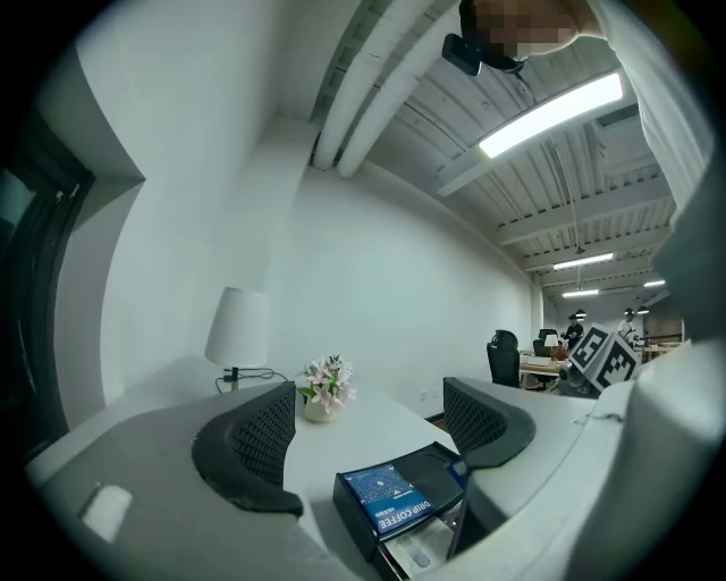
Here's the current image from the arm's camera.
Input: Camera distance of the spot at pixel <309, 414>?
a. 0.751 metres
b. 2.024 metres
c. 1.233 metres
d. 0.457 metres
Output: d
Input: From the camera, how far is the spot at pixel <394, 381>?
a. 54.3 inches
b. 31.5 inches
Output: a
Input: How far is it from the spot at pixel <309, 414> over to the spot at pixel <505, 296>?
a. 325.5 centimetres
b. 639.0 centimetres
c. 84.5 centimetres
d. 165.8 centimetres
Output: a
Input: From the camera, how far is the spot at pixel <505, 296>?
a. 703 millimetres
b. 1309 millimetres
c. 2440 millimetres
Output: c
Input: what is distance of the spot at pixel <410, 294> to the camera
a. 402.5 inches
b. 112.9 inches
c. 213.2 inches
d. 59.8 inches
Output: d
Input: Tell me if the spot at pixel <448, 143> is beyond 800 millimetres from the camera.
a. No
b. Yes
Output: b
